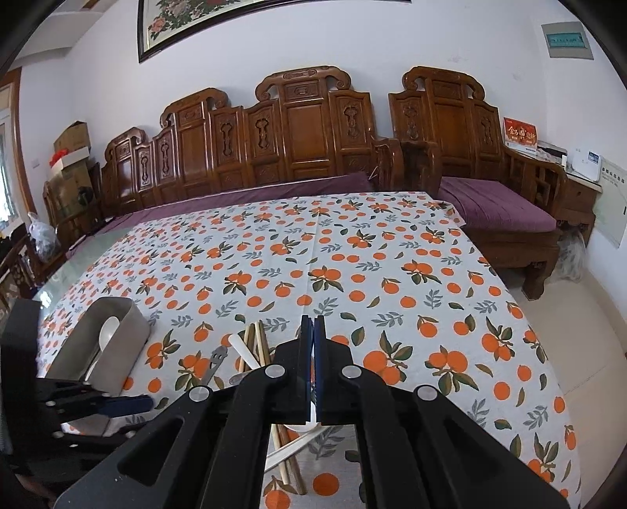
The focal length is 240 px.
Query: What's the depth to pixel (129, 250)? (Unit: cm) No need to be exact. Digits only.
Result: 55
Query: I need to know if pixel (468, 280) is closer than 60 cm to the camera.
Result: Yes.
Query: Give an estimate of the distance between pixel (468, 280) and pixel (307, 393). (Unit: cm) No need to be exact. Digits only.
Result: 32
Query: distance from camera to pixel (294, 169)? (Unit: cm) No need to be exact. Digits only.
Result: 121
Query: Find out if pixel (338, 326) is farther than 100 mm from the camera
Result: Yes.
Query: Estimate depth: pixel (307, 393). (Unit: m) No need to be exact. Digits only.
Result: 0.07
